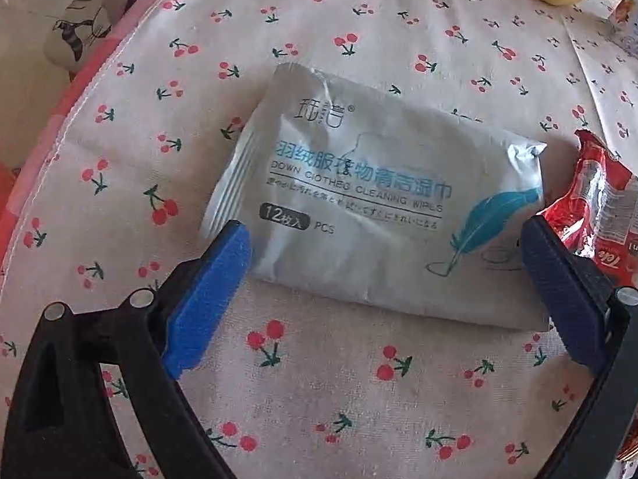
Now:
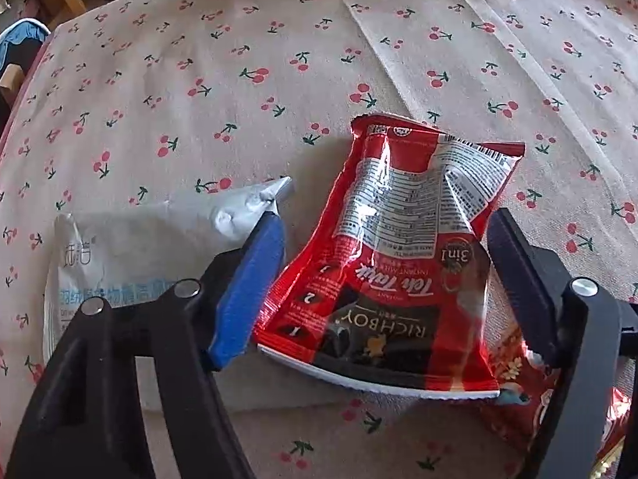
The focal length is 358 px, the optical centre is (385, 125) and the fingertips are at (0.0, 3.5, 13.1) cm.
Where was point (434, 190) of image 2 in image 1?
[629, 204]
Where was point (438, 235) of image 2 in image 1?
[629, 232]
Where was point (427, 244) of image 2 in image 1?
[620, 235]
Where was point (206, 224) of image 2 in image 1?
[499, 150]
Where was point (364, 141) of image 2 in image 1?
[588, 148]
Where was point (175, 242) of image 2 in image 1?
[462, 152]
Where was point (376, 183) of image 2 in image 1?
[597, 181]
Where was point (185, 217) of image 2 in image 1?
[478, 134]
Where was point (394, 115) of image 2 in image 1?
[601, 141]
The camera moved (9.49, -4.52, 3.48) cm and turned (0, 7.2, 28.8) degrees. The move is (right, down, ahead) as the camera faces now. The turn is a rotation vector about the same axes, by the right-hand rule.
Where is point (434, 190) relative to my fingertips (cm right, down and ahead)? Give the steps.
In image 1: (629, 204)
Lens distortion: too large to triangulate
Depth by eye ≈ 13.1 cm
Right of the camera = (x - centre x) × depth / focal length = (434 - 385) × 13.1 / 358 = 1.8 cm
Down from the camera = (y - centre y) × depth / focal length = (190 - 125) × 13.1 / 358 = 2.4 cm
Offset = (right, down, depth) - fingertips = (1.8, 2.4, 13.1) - (0.0, 3.5, 13.1) = (1.8, -1.1, 0.0) cm
Between the fingers? maybe
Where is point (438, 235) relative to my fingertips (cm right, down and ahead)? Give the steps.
In image 1: (629, 232)
Lens distortion: too large to triangulate
Depth by eye ≈ 11.6 cm
Right of the camera ≈ 1.8 cm
Down from the camera ≈ 3.7 cm
Offset = (right, down, depth) - fingertips = (1.8, 3.7, 11.6) - (0.0, 3.5, 13.1) = (1.8, 0.2, -1.5) cm
Between the fingers? yes
